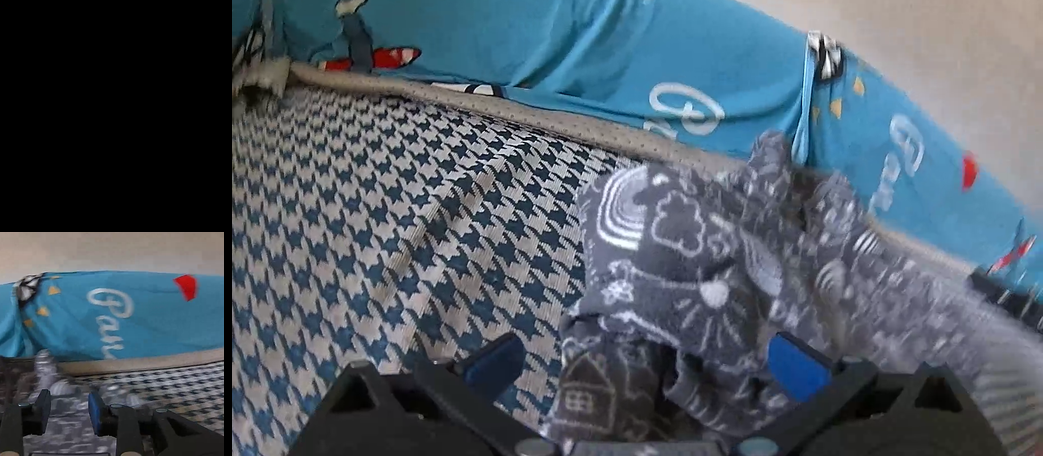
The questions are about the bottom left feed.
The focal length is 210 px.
Find the depth of the spot at pixel x=122, y=398.
Answer:
The camera is 273 mm from the spot at pixel x=122, y=398.
Would the spot at pixel x=167, y=407 be more than 200 mm from the camera in this shot?
Answer:
Yes.
Judging by depth only, is the spot at pixel x=123, y=450 nearer to the viewer than the spot at pixel x=35, y=339?
Answer:
Yes.
Please determine whether the spot at pixel x=183, y=320 is closer to the camera than the spot at pixel x=36, y=389.
Answer:
No.
